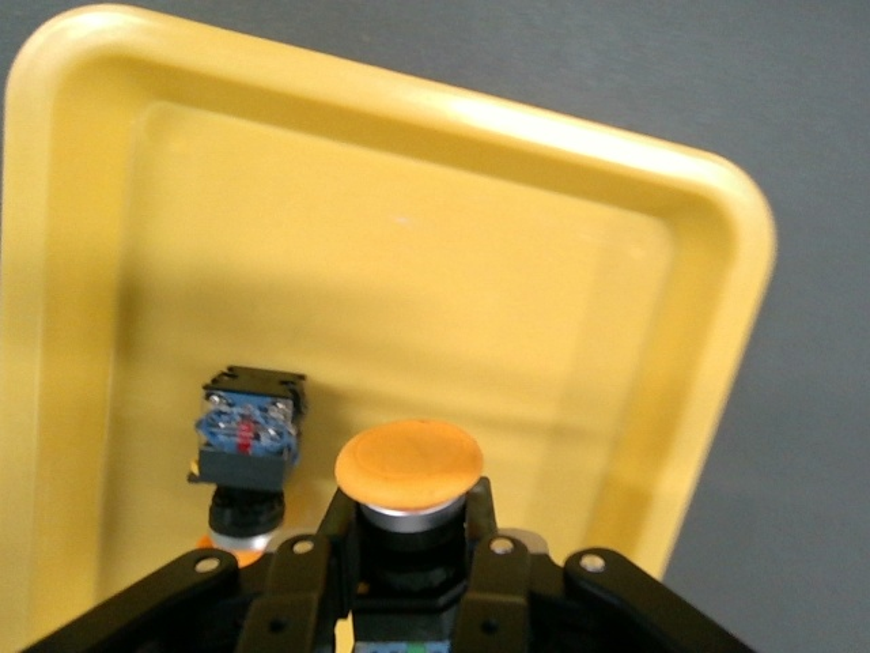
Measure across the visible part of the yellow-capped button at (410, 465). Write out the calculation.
Real size ≈ 3.9 cm
Endpoints: (335, 465), (483, 465)
Size in pixels = 483 - 335 = 148 px
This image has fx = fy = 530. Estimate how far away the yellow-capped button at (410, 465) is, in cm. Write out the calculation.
Depth = focal length * real size / size in pixels = 530 * 3.9 / 148 = 14.0 cm
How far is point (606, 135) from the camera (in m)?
0.178
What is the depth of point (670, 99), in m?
0.206
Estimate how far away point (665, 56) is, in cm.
20.2
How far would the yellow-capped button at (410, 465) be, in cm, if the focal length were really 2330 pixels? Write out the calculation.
Depth = focal length * real size / size in pixels = 2330 * 3.9 / 148 = 61.4 cm
